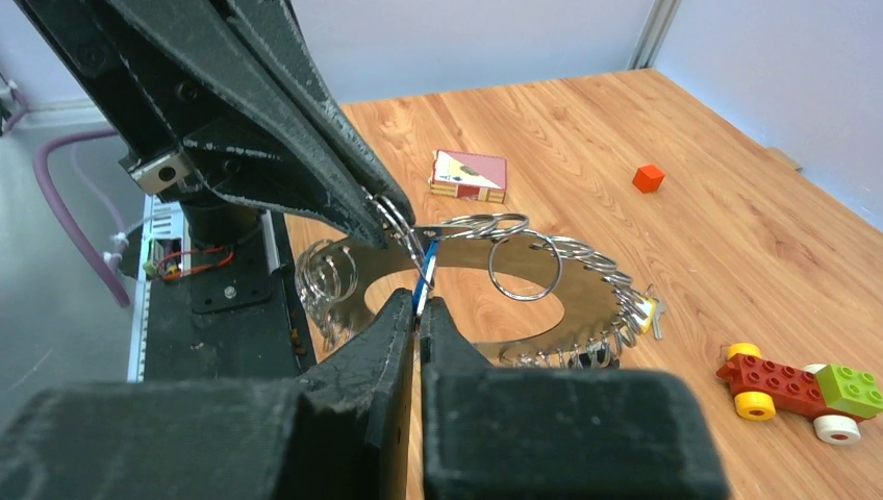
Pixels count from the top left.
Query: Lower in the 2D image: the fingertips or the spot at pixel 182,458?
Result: The spot at pixel 182,458 is lower in the 2D image.
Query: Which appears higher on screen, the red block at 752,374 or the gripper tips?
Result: In the shot, the gripper tips appear higher than the red block at 752,374.
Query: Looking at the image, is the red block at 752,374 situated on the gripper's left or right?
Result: Going by the photo, right.
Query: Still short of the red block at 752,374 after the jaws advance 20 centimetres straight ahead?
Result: No
